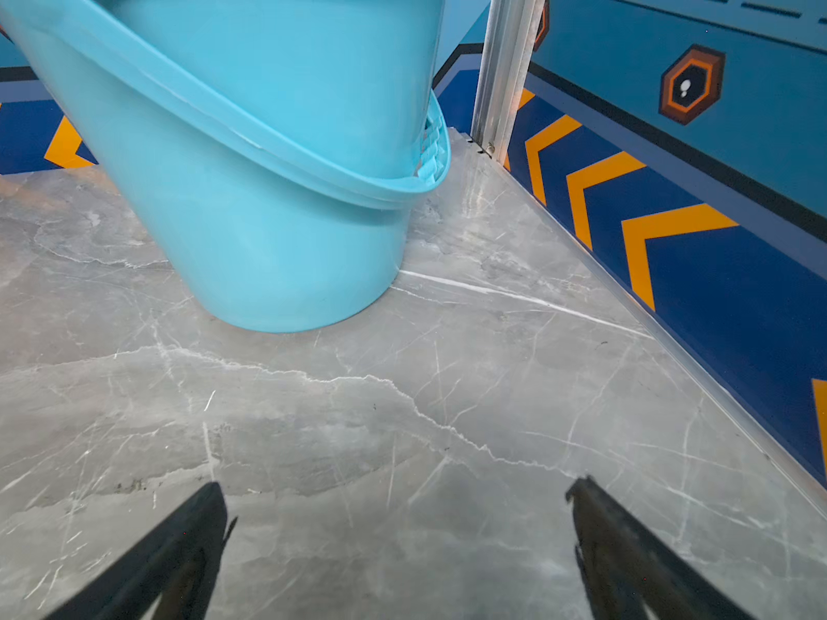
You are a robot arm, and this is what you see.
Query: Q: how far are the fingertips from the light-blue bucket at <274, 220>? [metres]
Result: The gap is 0.118 m.
